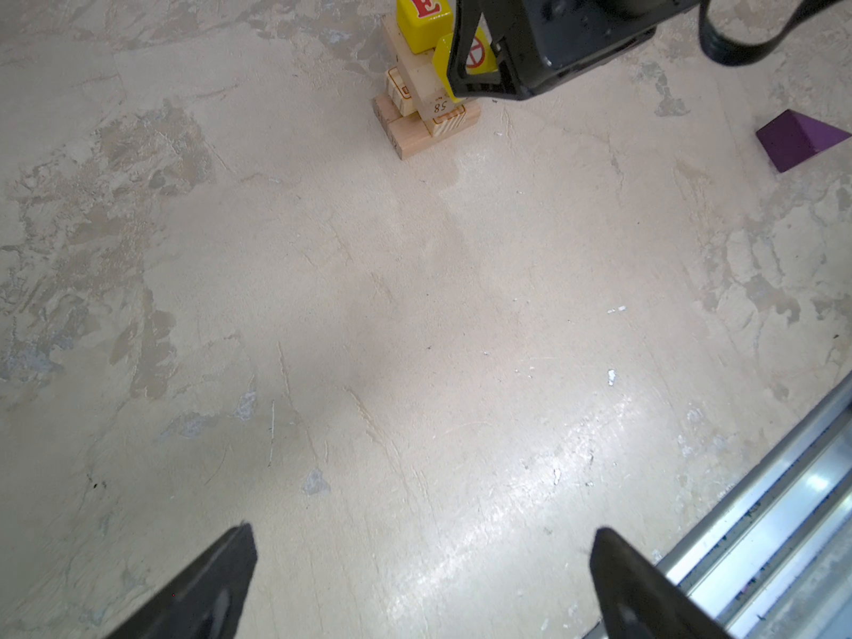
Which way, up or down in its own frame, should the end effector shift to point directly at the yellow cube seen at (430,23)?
up

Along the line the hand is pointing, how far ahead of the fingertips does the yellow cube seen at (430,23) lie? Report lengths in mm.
223 mm

